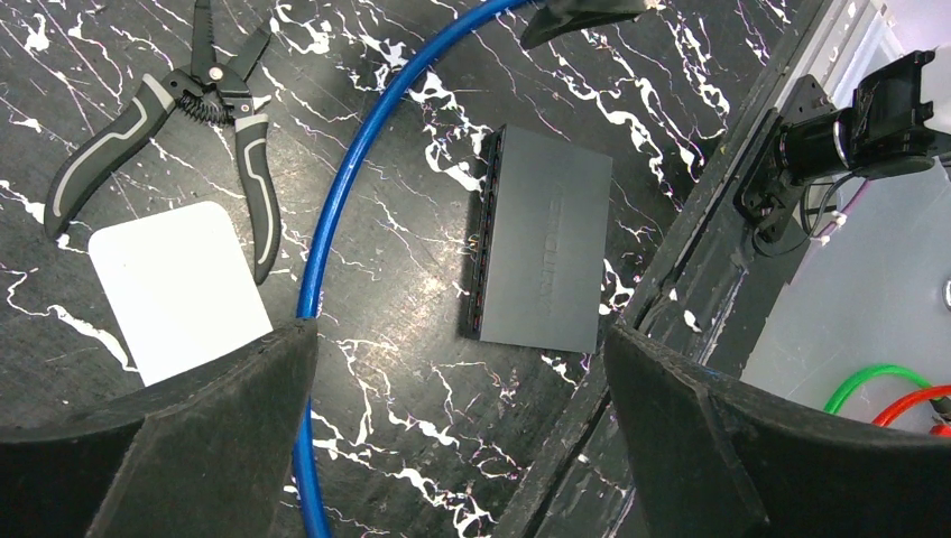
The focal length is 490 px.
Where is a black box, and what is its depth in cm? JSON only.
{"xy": [539, 258], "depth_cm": 35.9}
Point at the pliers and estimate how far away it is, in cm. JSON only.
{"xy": [206, 77], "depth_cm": 28.8}
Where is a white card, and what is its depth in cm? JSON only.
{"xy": [169, 262], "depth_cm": 26.3}
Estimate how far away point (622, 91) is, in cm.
43.3
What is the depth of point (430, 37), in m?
0.360
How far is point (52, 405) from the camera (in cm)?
25.7
